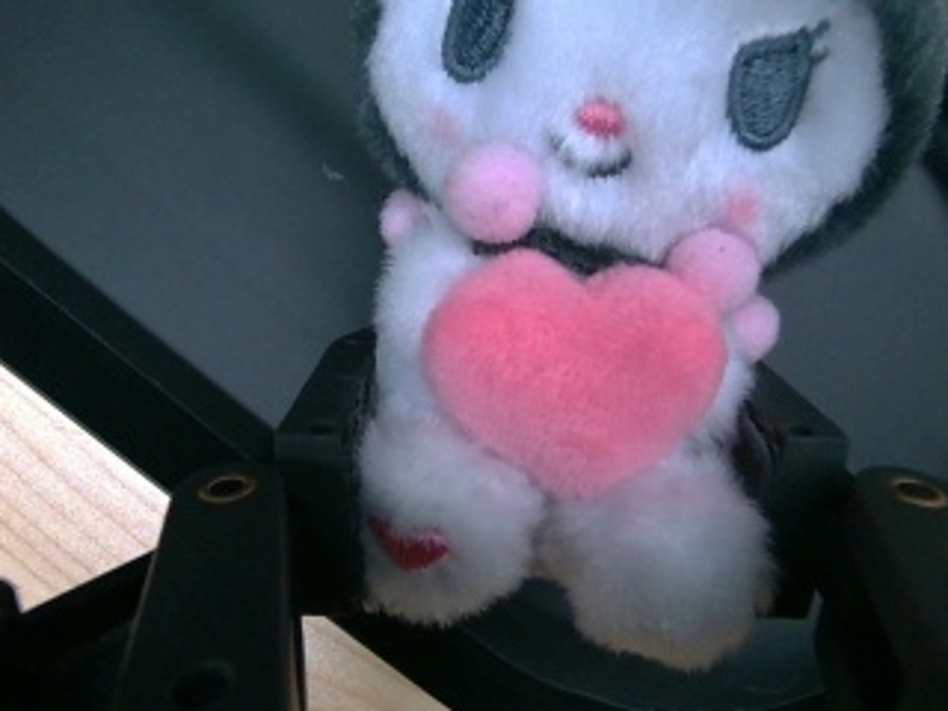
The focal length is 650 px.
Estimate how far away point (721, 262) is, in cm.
6.1
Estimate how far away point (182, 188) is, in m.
0.130
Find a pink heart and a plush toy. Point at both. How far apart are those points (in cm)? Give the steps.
Pink heart: at (573, 362), depth ≈ 6.2 cm
Plush toy: at (629, 143), depth ≈ 5.9 cm
Difference across the image ≈ 2.1 cm
Depth difference = 6.2 − 5.9 = 0.3 cm
Straight-line distance = √(difference across the image² + depth difference²) = √(2.1² + 0.3²) = 2.1 cm
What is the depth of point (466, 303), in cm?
6.3
